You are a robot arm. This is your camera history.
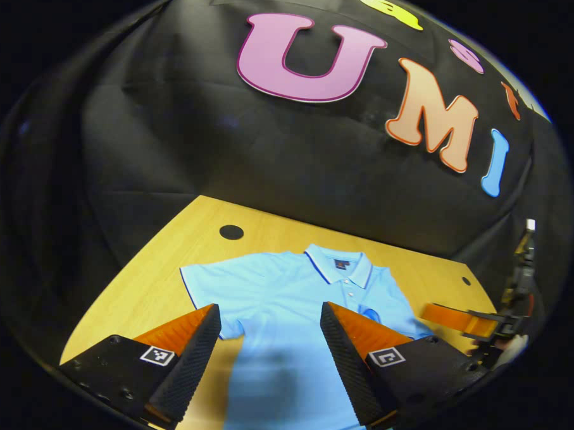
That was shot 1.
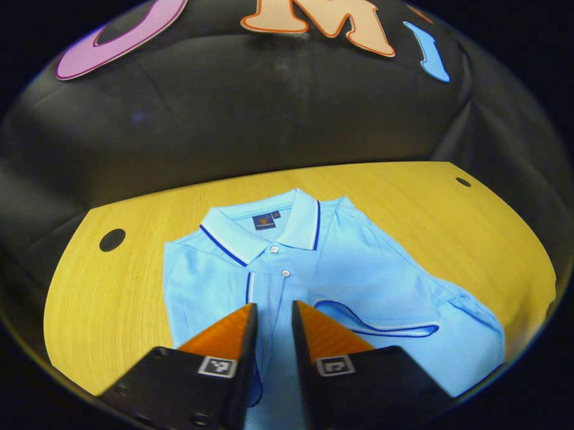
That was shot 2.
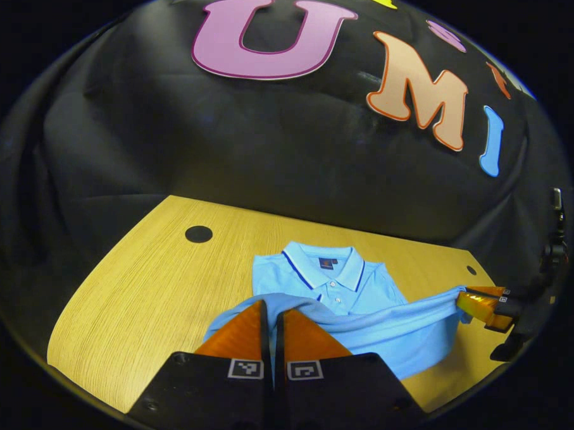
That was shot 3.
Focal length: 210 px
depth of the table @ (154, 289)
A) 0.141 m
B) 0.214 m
B
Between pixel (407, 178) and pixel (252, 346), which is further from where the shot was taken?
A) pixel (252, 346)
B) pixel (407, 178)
B
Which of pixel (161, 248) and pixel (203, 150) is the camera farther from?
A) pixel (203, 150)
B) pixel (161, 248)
A
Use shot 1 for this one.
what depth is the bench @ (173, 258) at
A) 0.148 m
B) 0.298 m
B
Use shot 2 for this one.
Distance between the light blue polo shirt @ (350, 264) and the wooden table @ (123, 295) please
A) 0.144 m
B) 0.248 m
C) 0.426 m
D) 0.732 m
B
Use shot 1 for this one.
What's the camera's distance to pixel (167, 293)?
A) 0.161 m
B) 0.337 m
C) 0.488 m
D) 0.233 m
D
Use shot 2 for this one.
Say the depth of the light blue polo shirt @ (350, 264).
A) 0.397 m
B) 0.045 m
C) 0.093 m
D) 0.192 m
D
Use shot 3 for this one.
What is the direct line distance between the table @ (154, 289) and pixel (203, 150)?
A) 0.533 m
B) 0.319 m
B
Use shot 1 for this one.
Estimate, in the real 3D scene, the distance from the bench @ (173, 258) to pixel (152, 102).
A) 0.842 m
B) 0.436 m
B
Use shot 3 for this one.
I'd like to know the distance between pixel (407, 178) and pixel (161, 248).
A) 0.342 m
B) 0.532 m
B
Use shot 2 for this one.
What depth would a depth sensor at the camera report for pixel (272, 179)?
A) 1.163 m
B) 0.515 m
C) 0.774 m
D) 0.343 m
D
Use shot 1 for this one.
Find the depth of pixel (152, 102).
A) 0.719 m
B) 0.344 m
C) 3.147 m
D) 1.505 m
B
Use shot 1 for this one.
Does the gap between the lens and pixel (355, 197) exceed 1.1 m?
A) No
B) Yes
A
